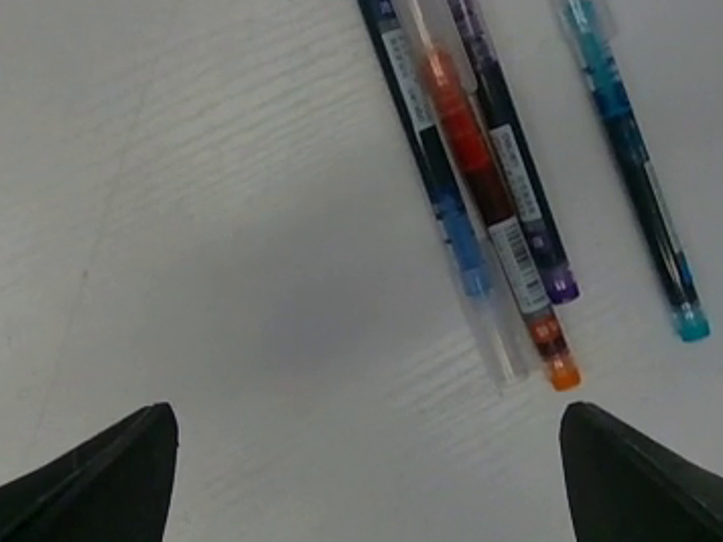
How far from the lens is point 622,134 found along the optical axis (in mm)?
244

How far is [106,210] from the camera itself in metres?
0.247

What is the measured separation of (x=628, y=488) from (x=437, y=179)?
14.9 cm

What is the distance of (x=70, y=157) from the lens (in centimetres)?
24.5

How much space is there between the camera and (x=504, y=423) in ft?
0.858

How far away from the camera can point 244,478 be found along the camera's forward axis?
0.261 metres

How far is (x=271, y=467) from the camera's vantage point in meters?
0.261

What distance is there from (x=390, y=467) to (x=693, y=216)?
5.00 inches

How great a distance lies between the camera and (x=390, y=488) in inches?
10.36

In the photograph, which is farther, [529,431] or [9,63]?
[529,431]

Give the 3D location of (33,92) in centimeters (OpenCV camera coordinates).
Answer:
(-9.8, -5.4, 24.2)

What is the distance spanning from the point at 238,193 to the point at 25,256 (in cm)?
6.9

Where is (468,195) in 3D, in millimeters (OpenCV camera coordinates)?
(33, -23, 250)

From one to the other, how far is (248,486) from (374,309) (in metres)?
0.072

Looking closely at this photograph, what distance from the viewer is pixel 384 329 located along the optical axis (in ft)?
0.839

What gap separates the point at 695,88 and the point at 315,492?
17.7 centimetres

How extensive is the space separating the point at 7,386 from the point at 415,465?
13.4cm

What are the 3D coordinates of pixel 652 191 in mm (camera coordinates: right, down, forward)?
(91, -25, 247)

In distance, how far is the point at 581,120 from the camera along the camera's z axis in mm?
248
